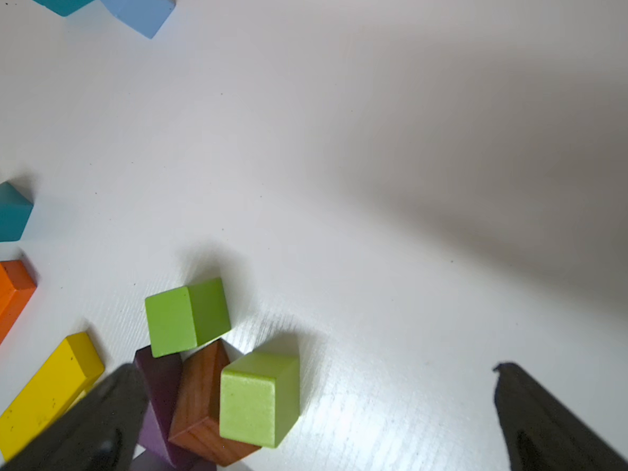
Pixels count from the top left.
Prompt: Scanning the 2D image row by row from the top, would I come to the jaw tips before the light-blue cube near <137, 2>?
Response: No.

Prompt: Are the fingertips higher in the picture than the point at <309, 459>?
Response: Yes.

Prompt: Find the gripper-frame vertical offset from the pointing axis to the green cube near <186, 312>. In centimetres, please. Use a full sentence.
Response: The gripper's vertical error to the green cube near <186, 312>, expressed in its own frame, is 4.8 cm down.

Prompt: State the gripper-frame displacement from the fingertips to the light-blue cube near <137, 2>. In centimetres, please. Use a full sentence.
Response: To bring the fingertips to the light-blue cube near <137, 2>, the gripper must move 11.2 cm to the left, 8.4 cm up and 19.1 cm forward.

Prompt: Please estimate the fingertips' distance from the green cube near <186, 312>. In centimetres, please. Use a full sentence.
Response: From the fingertips, the distance to the green cube near <186, 312> comes to 10.8 cm.

